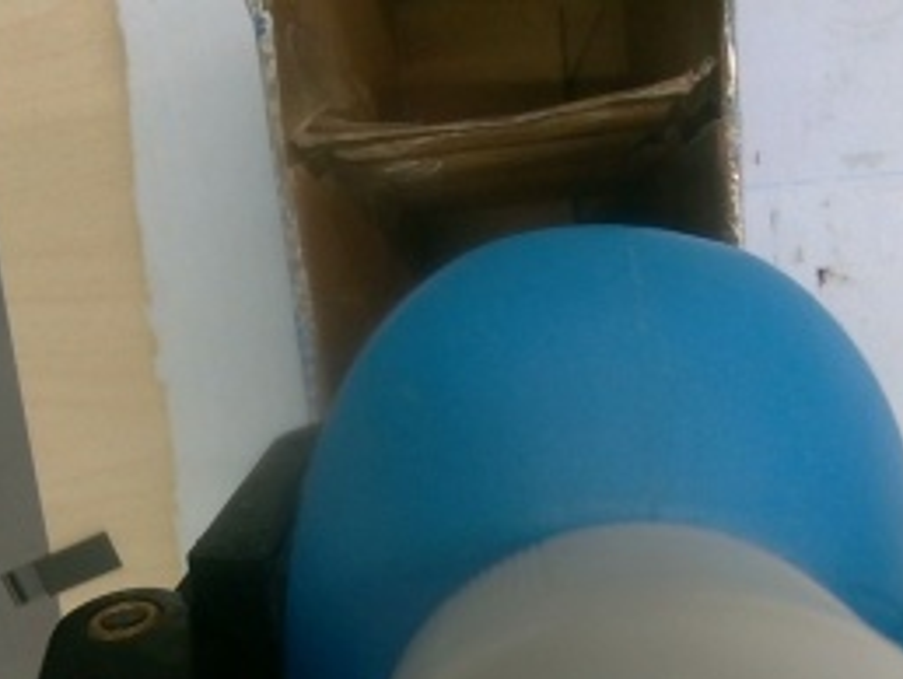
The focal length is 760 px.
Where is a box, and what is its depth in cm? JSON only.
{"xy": [568, 127], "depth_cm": 18.9}
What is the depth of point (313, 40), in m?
0.20
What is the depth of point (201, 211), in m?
0.35
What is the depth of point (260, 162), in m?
0.35
